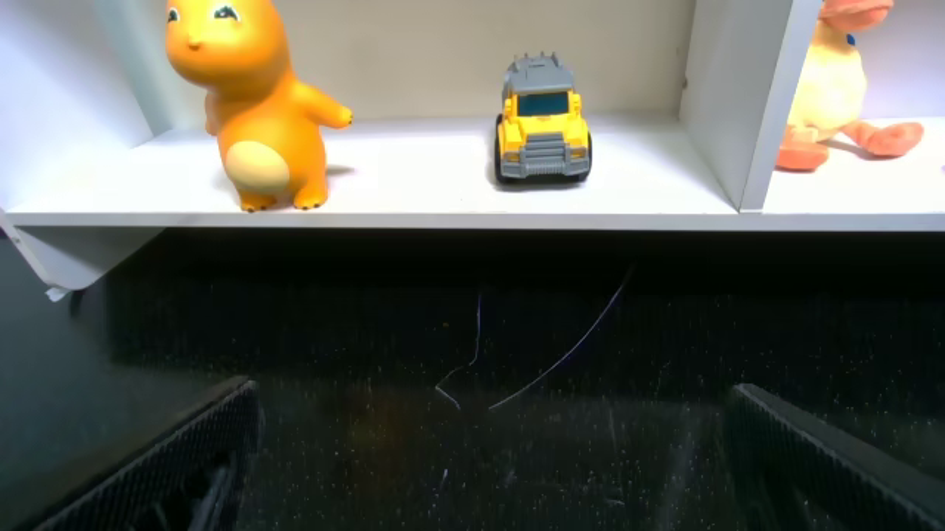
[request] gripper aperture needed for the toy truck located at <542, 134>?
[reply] ~5 cm.
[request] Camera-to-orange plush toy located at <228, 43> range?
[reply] ~26 cm.
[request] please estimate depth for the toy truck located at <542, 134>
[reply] ~30 cm.
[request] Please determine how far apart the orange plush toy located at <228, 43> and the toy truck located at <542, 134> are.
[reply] ~19 cm.
